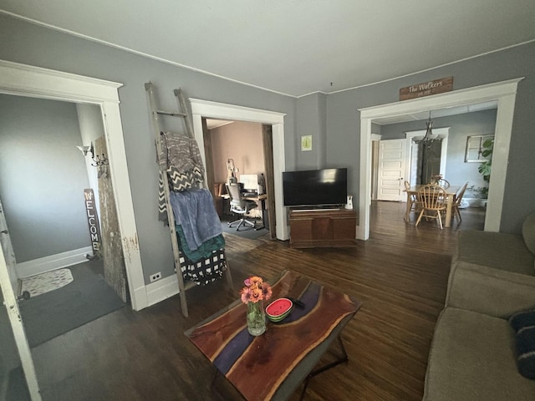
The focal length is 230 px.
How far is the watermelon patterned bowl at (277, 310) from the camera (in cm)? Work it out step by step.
Edge pixels: (265, 309), (291, 309)
Physical span: about 16.8 cm
Span in pixels = 291 - 265 = 26 px
Distance = focal length * physical span / span in pixels = 230 * 16.8 / 26 = 148.6 cm
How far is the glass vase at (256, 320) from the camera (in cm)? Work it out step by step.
Edge pixels: (254, 302), (258, 336)
Physical span: about 19.3 cm
Span in pixels = sqrt((258 - 254)^2 + (336 - 302)^2) = 34 px
Distance = focal length * physical span / span in pixels = 230 * 19.3 / 34 = 130.6 cm
